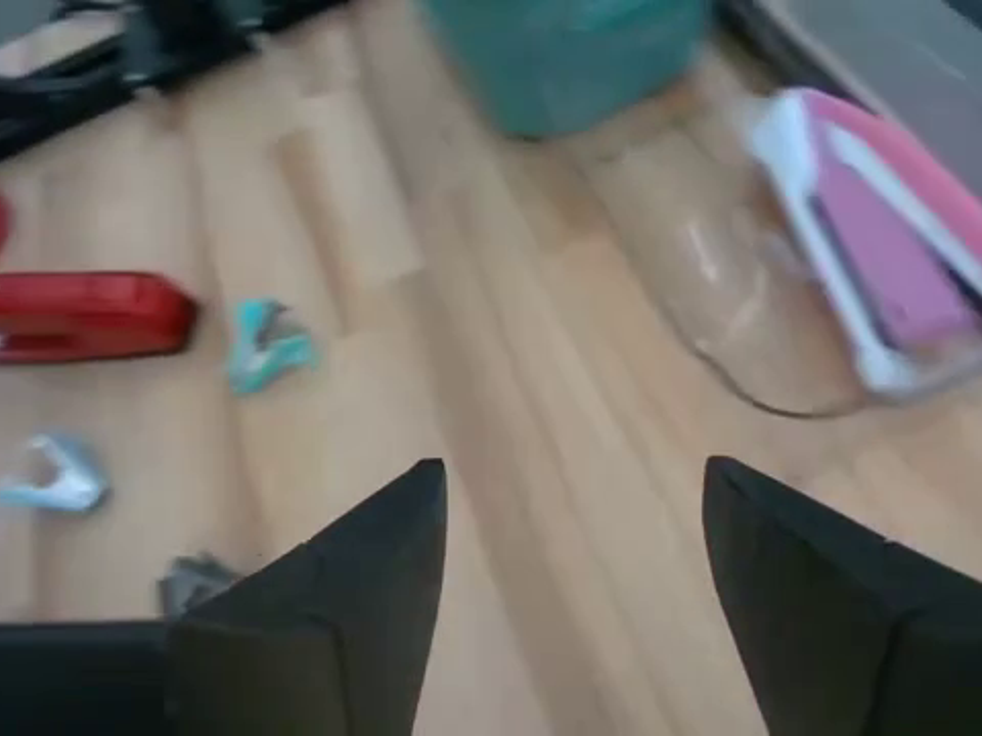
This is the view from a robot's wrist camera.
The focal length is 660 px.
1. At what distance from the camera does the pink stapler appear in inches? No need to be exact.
about 11 inches
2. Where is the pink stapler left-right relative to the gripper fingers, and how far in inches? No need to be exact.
right: 7 inches
